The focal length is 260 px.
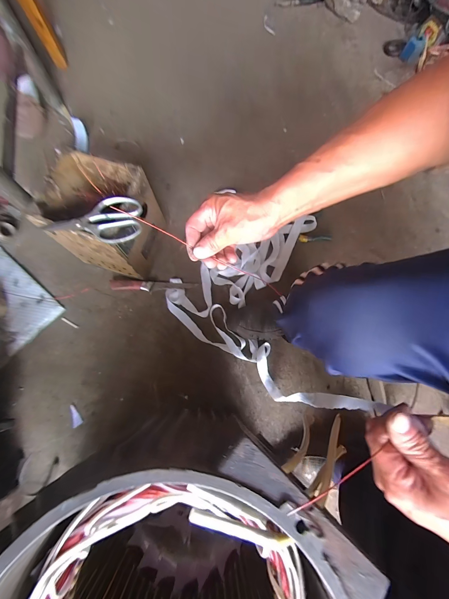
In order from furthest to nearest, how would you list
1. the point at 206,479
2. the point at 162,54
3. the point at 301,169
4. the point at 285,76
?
the point at 162,54
the point at 285,76
the point at 301,169
the point at 206,479

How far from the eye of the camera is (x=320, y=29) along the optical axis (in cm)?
99.3

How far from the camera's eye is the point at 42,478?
615 mm

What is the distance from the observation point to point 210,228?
34.6 centimetres

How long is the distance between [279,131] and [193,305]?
0.665 meters

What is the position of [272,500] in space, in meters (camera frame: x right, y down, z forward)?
(0.043, 0.184, 0.238)

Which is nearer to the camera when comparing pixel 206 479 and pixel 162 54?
pixel 206 479

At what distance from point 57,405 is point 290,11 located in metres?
1.610

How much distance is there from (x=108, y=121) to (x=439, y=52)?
112.6 cm

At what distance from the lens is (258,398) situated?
0.673 m

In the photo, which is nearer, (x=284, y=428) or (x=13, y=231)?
(x=284, y=428)

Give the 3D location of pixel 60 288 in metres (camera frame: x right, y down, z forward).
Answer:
(-0.461, -0.032, 0.732)

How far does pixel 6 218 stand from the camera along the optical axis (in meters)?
0.776

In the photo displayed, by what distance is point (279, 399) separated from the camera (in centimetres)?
63.7

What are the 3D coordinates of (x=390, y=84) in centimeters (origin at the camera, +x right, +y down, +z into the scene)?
(59.6, -77.4, 93.4)

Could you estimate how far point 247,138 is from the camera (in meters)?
0.843

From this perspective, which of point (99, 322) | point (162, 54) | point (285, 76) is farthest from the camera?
point (162, 54)

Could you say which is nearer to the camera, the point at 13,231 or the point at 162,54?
the point at 13,231

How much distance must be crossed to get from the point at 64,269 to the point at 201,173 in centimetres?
50.5

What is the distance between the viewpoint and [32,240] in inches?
29.82

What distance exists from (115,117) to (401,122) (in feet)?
3.222

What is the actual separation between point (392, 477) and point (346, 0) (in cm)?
156.1

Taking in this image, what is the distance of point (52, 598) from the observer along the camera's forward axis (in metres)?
0.263
